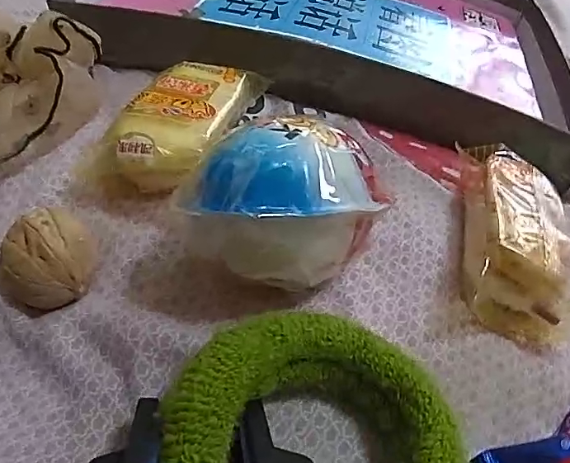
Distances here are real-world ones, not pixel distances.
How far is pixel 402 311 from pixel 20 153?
15.3 cm

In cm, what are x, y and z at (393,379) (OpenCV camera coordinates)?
(2.9, 3.7, 12.4)

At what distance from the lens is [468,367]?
150mm

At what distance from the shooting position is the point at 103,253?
161 millimetres

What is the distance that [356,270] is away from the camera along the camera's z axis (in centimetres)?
17.2

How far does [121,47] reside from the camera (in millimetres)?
251

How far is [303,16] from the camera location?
314 millimetres

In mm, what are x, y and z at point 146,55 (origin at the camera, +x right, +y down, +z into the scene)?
(-71, -95, 252)

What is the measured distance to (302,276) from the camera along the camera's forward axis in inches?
5.66

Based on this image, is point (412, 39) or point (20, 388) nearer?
point (20, 388)

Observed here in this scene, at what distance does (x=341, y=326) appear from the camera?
0.131 metres

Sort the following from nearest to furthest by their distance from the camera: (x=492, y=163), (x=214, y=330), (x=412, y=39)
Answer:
(x=214, y=330) → (x=492, y=163) → (x=412, y=39)

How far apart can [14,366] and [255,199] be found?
83 millimetres

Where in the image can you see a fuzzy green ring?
[371, 366]

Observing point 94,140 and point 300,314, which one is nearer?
point 300,314

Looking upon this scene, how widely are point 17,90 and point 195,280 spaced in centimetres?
11.4

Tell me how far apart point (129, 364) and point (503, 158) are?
170mm

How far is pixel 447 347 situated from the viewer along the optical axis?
155 millimetres
